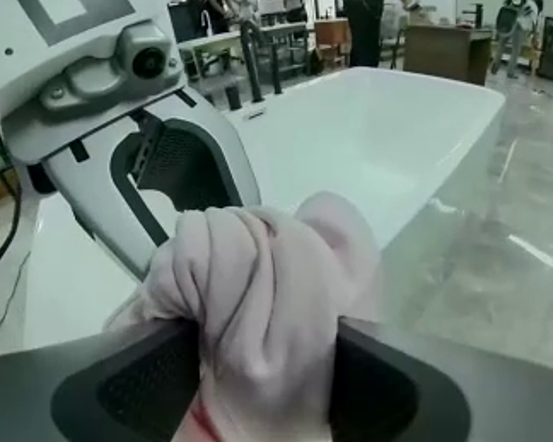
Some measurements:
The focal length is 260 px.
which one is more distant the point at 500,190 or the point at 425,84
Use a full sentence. Between the point at 500,190 and the point at 425,84, the object deeper in the scene is the point at 500,190.
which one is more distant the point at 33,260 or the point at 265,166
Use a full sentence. Between the point at 33,260 and the point at 265,166, the object deeper in the scene is the point at 265,166.
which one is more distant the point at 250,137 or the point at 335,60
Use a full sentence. Between the point at 250,137 and the point at 335,60, the object deeper in the scene is the point at 335,60.
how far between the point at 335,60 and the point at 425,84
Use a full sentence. Going straight from the point at 335,60 to the point at 425,84 covers 380.7 cm.
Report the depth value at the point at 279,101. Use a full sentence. Looking through the camera, the point at 279,101 is about 90.7 cm away.
